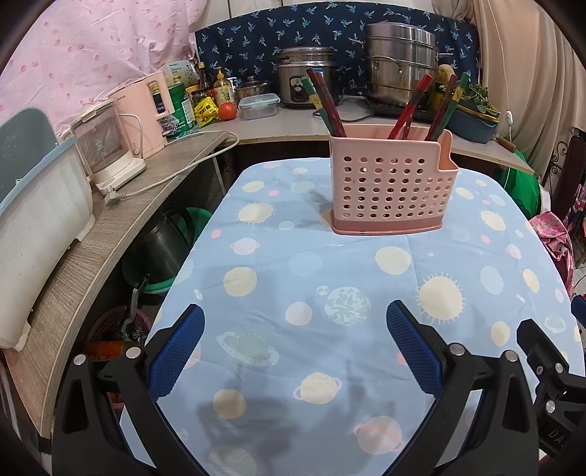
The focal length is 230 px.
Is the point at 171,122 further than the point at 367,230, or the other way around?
the point at 171,122

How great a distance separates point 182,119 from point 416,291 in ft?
2.67

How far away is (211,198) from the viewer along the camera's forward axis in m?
0.70

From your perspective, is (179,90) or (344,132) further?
(179,90)

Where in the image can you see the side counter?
(109, 227)

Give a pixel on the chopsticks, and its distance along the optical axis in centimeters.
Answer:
[326, 104], 20.2 centimeters

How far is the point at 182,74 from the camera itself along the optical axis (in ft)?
2.54

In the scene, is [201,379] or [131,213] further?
[131,213]

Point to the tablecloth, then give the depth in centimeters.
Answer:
[329, 292], 25.5 centimeters

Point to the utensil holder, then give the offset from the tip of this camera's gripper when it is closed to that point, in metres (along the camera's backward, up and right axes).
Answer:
(392, 190), offset (-0.136, 0.096, 0.127)

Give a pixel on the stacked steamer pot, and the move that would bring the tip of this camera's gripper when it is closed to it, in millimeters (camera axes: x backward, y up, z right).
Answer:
(401, 62), offset (-358, 590, 340)

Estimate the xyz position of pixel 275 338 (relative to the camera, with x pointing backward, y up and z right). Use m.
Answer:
(-0.222, -0.107, -0.020)

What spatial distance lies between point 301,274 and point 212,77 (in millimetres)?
1195

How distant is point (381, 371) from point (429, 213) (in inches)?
9.05

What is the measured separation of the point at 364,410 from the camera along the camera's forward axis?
15.5 cm

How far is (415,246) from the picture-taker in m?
0.28

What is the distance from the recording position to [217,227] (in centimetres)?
36.6

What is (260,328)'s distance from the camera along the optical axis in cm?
23.1

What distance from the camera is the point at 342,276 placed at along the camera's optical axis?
0.27m

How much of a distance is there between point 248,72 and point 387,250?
44.62 inches

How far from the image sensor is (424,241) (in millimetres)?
289

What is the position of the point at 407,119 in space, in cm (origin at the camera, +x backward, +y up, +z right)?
(-19.3, 12.5, 12.0)
